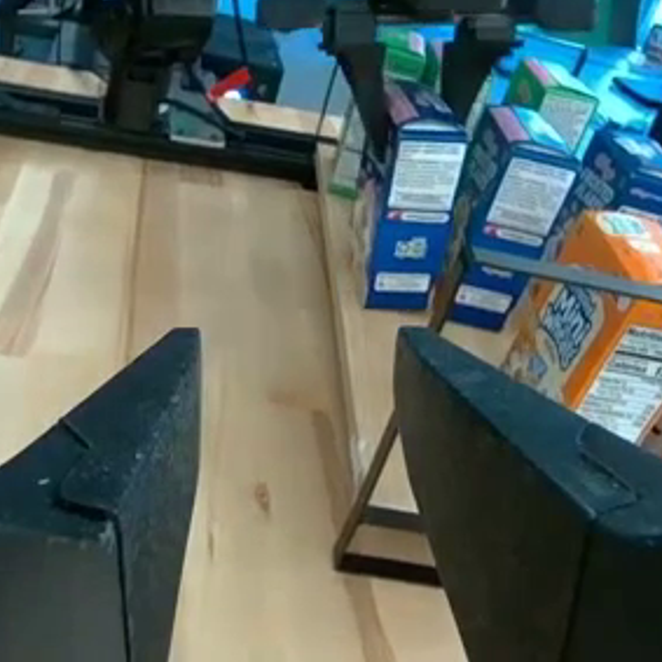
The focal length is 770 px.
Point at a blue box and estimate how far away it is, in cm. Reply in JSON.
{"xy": [405, 188], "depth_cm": 43.0}
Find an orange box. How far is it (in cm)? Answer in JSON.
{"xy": [609, 349], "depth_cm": 32.5}
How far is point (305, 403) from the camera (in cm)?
45.6
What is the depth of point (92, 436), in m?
0.073
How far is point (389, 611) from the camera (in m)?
0.348
